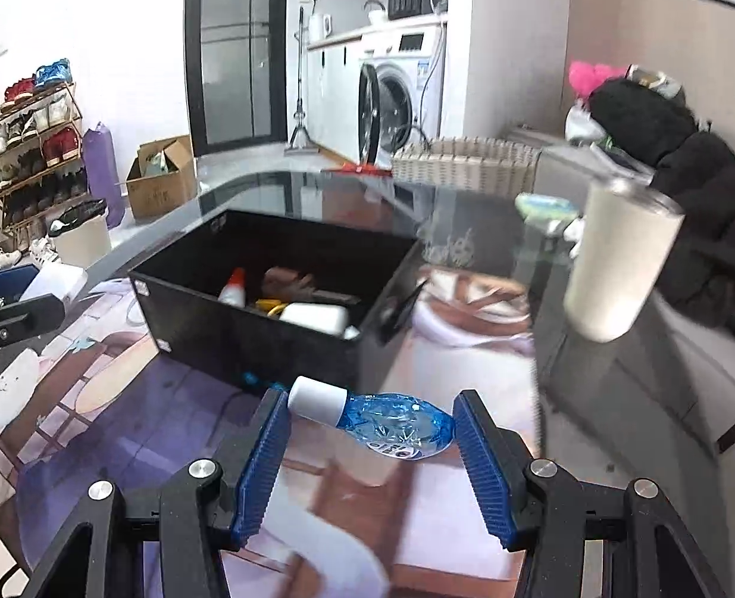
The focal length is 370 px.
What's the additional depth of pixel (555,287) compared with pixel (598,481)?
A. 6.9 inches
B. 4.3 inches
A.
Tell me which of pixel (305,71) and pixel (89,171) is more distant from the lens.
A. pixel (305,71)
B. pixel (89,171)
A.
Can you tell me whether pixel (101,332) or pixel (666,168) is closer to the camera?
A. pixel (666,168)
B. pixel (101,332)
B.
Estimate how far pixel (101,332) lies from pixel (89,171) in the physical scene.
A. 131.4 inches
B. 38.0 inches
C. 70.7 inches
C.
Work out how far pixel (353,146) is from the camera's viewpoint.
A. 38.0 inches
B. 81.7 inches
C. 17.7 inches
B.
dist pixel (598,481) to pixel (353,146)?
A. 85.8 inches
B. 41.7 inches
A.
